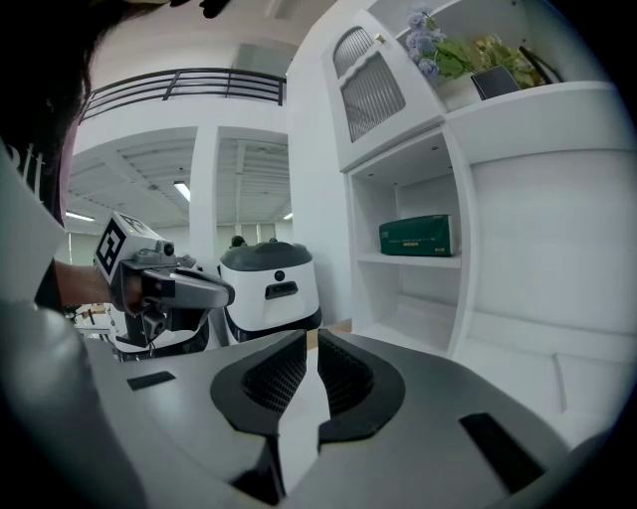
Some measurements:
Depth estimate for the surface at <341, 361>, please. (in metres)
around 0.08 metres
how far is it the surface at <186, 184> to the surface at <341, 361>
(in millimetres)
around 3559 millimetres
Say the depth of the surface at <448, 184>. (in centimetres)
around 35 centimetres
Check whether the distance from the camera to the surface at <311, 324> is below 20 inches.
no
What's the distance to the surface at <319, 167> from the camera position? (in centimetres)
around 98 centimetres
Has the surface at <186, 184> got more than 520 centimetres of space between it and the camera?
no
